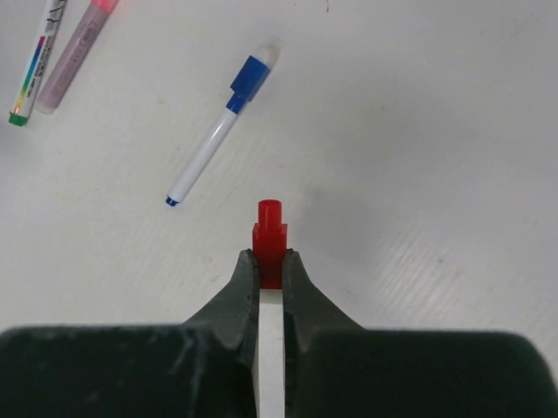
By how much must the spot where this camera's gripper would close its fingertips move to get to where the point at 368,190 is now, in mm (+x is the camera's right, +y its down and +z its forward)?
(55, -30, 73)

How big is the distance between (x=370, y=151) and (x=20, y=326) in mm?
277

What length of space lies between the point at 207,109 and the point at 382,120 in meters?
0.11

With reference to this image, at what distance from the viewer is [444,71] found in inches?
8.31

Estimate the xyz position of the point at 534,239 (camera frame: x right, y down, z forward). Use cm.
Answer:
(14.1, 1.7, 20.6)

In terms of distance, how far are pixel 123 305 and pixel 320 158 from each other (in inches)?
6.53

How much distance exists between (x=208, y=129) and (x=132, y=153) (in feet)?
0.18

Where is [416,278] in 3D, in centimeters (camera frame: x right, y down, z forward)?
(8.0, 4.0, 21.9)

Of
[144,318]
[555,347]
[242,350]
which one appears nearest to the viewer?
[242,350]

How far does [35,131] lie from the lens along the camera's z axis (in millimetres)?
264

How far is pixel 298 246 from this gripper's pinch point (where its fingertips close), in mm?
83

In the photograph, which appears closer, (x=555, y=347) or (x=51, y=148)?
(x=555, y=347)

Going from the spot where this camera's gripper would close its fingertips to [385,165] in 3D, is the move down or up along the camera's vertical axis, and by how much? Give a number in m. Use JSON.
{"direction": "up", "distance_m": 0.045}

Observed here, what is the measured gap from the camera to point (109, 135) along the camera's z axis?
0.25 m

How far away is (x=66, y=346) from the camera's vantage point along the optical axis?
3.3 centimetres

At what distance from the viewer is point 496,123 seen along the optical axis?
20.7 cm

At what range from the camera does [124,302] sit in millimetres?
256

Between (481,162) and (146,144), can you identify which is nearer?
(481,162)

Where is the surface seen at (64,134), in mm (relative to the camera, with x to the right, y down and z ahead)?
(-148, -52, 259)

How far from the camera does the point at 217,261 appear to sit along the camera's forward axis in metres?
0.24

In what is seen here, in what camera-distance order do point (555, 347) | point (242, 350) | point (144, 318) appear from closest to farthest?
point (242, 350)
point (555, 347)
point (144, 318)

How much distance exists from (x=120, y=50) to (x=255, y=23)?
0.09 m

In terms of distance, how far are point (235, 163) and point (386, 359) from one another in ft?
0.69

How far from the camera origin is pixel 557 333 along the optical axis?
206 millimetres

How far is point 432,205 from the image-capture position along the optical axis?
0.707 feet

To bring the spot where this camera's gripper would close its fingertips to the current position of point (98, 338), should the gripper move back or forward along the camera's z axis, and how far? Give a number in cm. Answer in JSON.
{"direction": "back", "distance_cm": 11.5}

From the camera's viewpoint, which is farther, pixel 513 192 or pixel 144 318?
pixel 144 318
